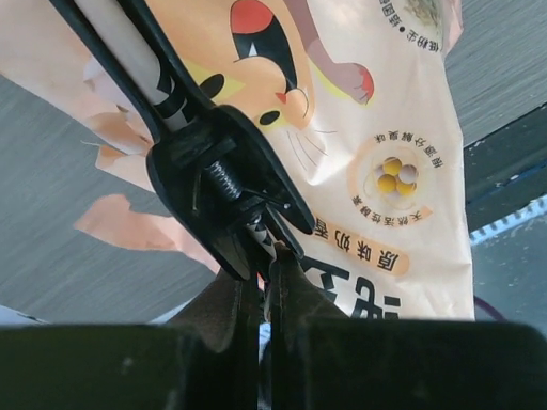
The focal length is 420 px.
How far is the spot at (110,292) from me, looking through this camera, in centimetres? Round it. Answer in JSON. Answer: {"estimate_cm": 40}
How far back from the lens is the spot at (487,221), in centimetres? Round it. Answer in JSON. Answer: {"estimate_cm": 39}
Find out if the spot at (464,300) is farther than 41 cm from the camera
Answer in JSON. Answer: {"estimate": false}
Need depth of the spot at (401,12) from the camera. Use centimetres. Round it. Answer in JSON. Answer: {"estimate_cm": 16}
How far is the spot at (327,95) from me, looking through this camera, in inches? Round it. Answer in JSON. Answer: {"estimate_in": 6}
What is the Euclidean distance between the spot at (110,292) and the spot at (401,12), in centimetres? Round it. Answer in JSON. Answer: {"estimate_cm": 36}
